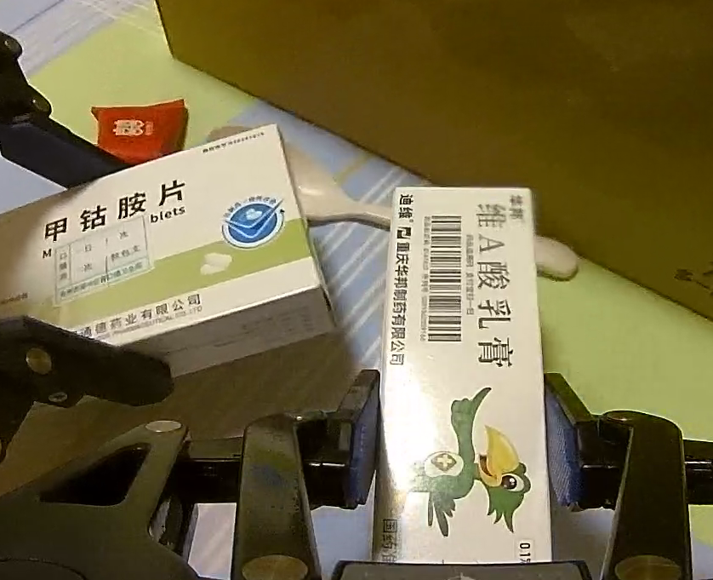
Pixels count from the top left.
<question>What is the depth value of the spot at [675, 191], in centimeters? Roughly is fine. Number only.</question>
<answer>18</answer>
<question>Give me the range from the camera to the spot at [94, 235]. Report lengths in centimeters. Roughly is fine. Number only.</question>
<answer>18</answer>
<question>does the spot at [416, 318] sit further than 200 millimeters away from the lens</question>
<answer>nope</answer>
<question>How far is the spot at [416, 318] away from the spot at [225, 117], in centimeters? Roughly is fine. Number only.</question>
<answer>20</answer>
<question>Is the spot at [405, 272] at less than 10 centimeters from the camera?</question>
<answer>nope</answer>
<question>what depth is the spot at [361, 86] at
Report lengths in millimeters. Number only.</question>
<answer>238</answer>
